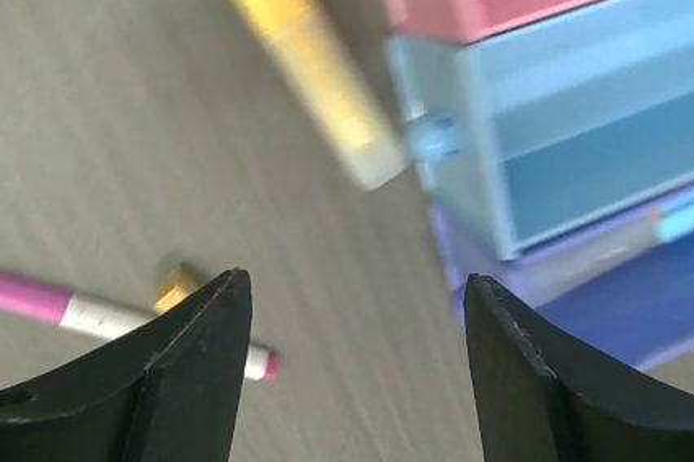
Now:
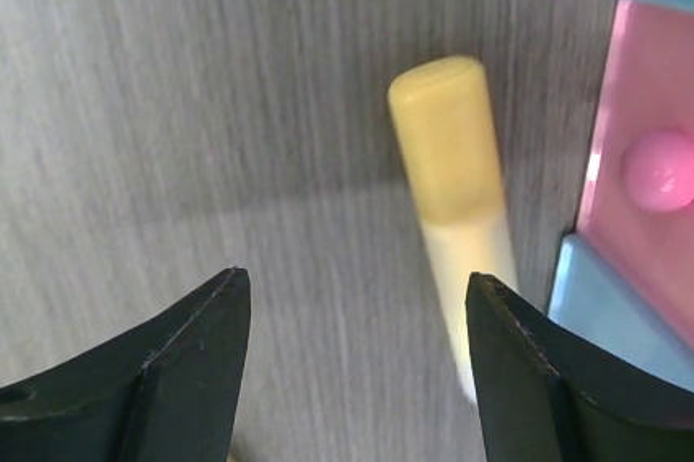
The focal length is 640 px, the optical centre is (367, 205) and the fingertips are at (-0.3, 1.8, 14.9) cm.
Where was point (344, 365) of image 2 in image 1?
[251, 172]
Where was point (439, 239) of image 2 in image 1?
[271, 38]
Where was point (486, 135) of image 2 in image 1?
out of view
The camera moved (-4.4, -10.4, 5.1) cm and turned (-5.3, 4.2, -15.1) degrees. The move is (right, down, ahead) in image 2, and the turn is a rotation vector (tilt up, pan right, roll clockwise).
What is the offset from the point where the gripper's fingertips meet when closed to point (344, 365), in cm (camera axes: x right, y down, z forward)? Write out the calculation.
Match in image 1: (251, 172)
Lens distortion: small
With the camera's turn undone = (251, 172) rotated by (5.3, -4.2, 15.1) degrees = (222, 76)
Shift in y = 76 - 365 = -289 px
Pixels from centre = 76 - 205 = -129 px
Depth = (focal length · move down - pixels from centre · move ahead) / shift = (640 · (-10.4) - (-129) · 5.1) / (-289) = (-6656 - (-657.9)) / (-289) = -5998.1 / (-289) = 20.8 cm
Right of the camera = (x - centre x) · depth / focal length = (344 - 367) · 20.8 / 640 = -0.7 cm
Down from the camera = (y - centre y) · depth / focal length = (365 - 205) · 20.8 / 640 = 5.2 cm
From the fingertips = (right, down, depth) - fingertips = (-0.7, 5.2, 20.8) - (-0.3, 1.8, 14.9) = (-0.4, 3.4, 5.9) cm
If I closed now, would that point be between the fingertips? no
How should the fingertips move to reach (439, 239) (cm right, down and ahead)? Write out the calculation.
Match in image 1: (271, 38)
Lens distortion: small
With the camera's turn undone = (271, 38) rotated by (5.3, -4.2, 15.1) degrees = (276, -55)
Shift in y = -55 - 239 = -294 px
Pixels from centre = -55 - 205 = -260 px
Depth = (focal length · move down - pixels from centre · move ahead) / shift = (640 · (-10.4) - (-260) · 5.1) / (-294) = (-6656 - (-1326)) / (-294) = -5330 / (-294) = 18.1 cm
Right of the camera = (x - centre x) · depth / focal length = (439 - 367) · 18.1 / 640 = 2.0 cm
Down from the camera = (y - centre y) · depth / focal length = (239 - 205) · 18.1 / 640 = 1.0 cm
From the fingertips = (right, down, depth) - fingertips = (2.0, 1.0, 18.1) - (-0.3, 1.8, 14.9) = (2.3, -0.8, 3.2) cm
If I closed now, would that point be between the fingertips? no
